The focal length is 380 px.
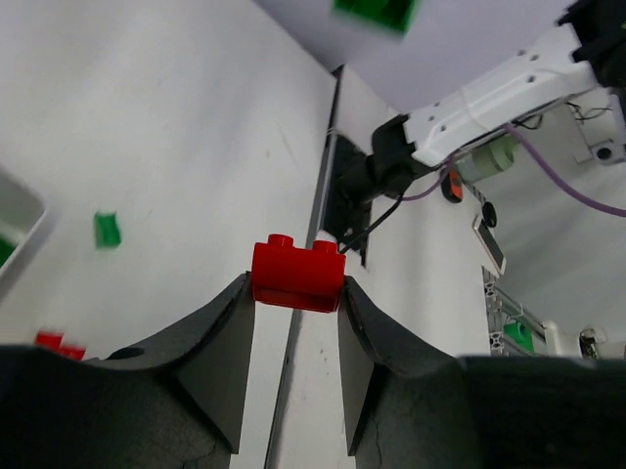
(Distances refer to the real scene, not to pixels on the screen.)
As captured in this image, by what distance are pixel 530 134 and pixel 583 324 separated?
2.404 ft

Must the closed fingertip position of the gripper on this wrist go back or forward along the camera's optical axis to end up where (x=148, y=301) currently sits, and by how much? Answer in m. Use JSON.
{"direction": "forward", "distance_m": 0.198}

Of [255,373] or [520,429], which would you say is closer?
[520,429]

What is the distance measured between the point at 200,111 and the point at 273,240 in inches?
14.99

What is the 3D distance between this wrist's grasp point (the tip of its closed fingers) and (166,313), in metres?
0.25

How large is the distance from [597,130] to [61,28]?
0.88m

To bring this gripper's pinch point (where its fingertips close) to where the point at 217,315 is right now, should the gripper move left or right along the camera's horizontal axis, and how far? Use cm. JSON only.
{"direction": "left", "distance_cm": 1.9}

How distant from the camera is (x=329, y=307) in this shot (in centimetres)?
13.8

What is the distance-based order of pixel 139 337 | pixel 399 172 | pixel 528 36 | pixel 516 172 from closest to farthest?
pixel 139 337 < pixel 399 172 < pixel 528 36 < pixel 516 172

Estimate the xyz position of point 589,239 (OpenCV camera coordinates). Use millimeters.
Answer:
(803, 9, 1095)

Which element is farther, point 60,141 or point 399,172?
point 399,172

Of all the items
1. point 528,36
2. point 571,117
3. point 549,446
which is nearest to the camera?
point 549,446

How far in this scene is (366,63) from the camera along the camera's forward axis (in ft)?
2.42

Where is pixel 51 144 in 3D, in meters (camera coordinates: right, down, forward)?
(-0.229, -0.082, 0.333)

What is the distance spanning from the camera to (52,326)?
0.954 feet

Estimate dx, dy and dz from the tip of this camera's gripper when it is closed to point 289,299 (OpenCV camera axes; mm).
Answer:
(-2, 5, -13)

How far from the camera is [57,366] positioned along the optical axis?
3.8 centimetres

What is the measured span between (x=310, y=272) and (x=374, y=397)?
6.9cm

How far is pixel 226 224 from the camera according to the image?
0.44 m

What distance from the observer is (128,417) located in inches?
2.04

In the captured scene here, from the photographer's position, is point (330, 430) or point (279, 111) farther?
point (279, 111)

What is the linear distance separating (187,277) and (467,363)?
37.4 centimetres

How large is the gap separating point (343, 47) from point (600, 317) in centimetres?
112.2

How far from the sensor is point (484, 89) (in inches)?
16.50

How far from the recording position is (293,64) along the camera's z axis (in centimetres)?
63.5

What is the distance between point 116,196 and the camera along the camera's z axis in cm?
35.9

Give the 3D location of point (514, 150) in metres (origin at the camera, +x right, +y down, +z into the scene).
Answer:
(0.494, -0.209, 0.923)
